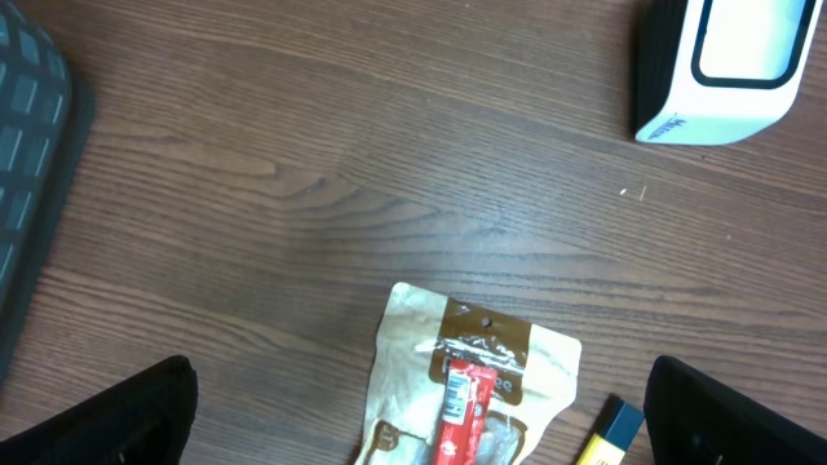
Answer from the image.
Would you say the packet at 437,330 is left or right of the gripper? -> right
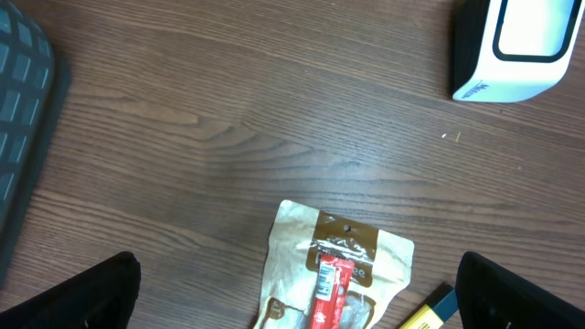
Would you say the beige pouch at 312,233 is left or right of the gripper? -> right
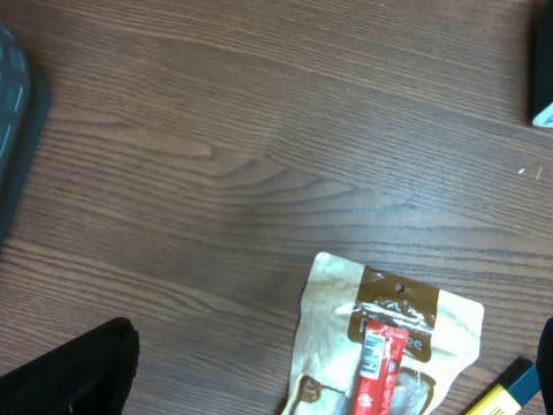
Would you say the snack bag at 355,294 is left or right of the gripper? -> right
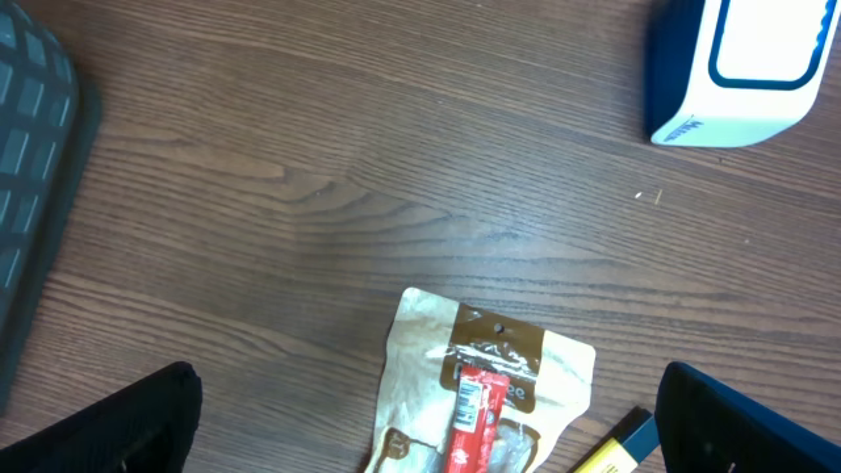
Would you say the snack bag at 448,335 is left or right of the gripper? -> right
